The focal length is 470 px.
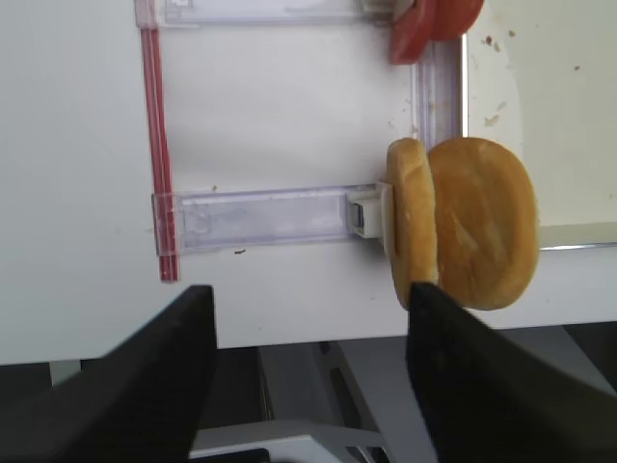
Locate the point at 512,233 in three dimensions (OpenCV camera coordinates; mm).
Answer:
(94, 11, 220)

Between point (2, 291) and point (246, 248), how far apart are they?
0.492 ft

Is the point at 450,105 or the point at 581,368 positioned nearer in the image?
the point at 450,105

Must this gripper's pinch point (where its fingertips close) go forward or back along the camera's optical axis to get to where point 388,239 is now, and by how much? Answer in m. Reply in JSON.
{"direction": "forward", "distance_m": 0.129}

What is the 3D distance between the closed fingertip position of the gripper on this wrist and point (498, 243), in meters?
0.139

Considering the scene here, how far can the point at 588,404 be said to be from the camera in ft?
0.214

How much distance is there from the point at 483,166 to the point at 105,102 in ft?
0.713

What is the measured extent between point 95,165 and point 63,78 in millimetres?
53

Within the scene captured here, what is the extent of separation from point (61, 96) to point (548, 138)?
305 millimetres

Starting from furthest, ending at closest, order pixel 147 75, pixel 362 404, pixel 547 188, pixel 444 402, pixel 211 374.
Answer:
pixel 362 404 → pixel 547 188 → pixel 147 75 → pixel 211 374 → pixel 444 402

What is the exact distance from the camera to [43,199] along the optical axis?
11.29 inches

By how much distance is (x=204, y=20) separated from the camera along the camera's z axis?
0.932 ft

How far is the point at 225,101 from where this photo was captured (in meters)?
0.290

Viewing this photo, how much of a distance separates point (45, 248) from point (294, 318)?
0.160 meters

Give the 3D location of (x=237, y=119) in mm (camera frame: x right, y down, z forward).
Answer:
(-45, -56, 292)

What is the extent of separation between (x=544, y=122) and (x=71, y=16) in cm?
29.8

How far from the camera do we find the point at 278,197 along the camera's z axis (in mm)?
300

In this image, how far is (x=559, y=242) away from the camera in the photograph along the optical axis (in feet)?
0.981

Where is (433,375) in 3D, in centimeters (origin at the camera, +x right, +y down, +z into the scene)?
(2.5, 3.4, 9.8)

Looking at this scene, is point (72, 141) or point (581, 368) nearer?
point (72, 141)

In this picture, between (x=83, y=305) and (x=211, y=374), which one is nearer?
(x=211, y=374)

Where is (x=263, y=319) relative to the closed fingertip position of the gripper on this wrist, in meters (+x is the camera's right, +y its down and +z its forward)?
(-0.031, 0.045, 0.189)

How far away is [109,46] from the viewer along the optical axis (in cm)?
28.0

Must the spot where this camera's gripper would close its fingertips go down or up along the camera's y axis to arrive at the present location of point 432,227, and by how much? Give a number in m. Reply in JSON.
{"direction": "up", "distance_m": 0.020}

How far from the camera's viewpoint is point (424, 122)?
0.305 metres

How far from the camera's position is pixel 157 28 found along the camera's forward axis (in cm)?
28.2

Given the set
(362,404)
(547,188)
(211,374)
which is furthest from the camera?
(362,404)
